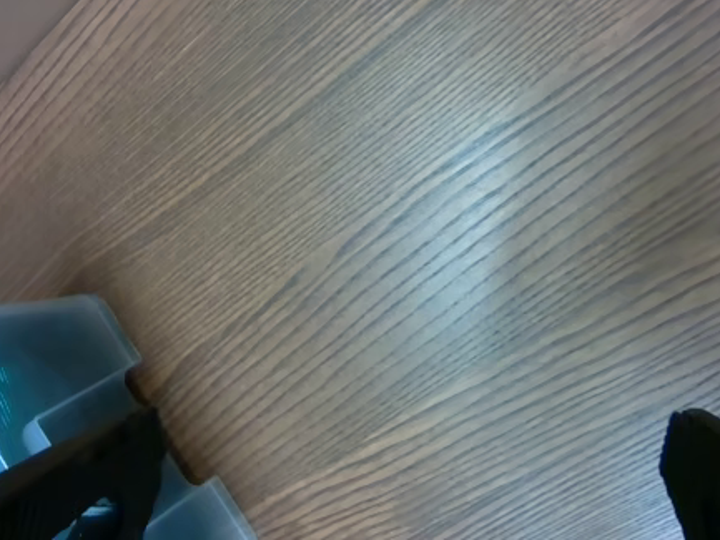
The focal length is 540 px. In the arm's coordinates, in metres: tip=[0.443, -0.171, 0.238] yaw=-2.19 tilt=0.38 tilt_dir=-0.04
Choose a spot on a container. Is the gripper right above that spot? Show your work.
Container: pixel (24, 364)
Spot straight below the gripper: (500, 252)
Offset right in the picture ≈ -0.284 m
Offset up in the picture ≈ -0.071 m
Picture right, in the arm's axes = (cos(yaw), sin(yaw)) = (cos(-2.19), sin(-2.19)) = (-0.580, -0.814)
Picture up, in the arm's axes = (-sin(yaw), cos(yaw)) = (0.814, -0.580)
Move = offset right * picture right + offset up * picture up = -0.284 * (-0.580, -0.814) + (-0.071) * (0.814, -0.580) = (0.107, 0.272) m
New position = tip + move = (0.443, -0.171) + (0.107, 0.272) = (0.550, 0.101) m
Length of the move = sqrt(0.107^2 + 0.272^2) = 0.292 m
Lined up (within 0.02 m)? 0.292 >= 0.02, so no
